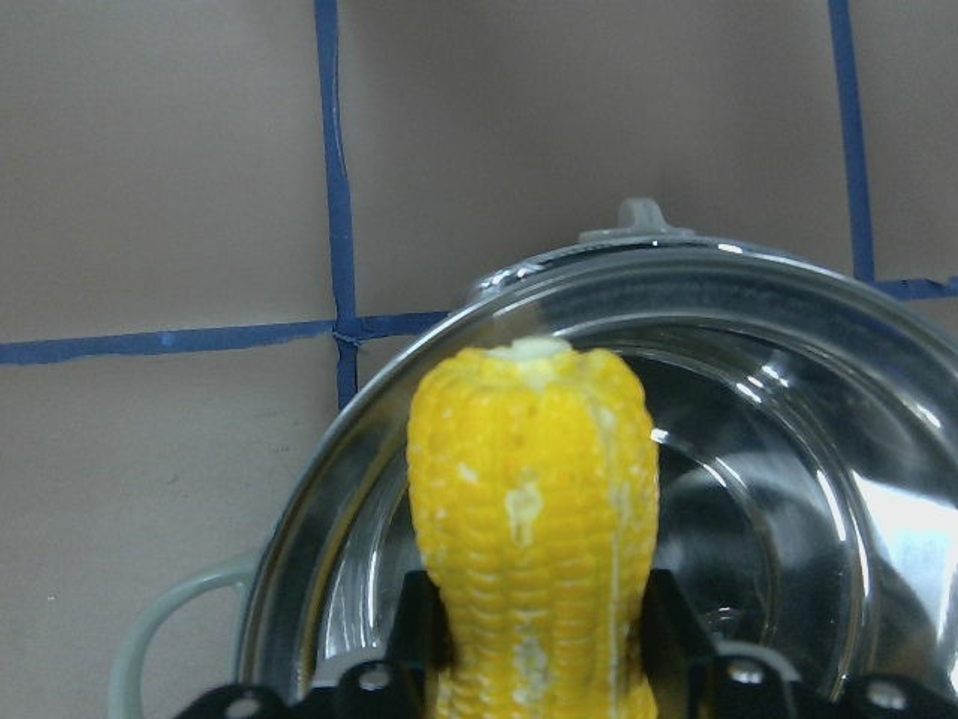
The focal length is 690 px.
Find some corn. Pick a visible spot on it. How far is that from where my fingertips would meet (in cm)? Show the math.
Where the fingertips would meet: pixel (536, 611), depth ~ 16.0 cm
Corn: pixel (530, 450), depth ~ 14.0 cm
Ahead = object depth - fingertip depth = 14.0 - 16.0 = -2.0 cm
Right of the fingertips ~ -0.3 cm
Down from the fingertips ~ -4.0 cm
Distance = sqrt(ahead**2 + right**2 + down**2) = sqrt((-2.0)**2 + (-0.3)**2 + (-4.0)**2) = 4.5 cm
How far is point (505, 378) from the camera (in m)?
0.15
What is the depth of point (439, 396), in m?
0.15
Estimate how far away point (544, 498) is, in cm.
14.0
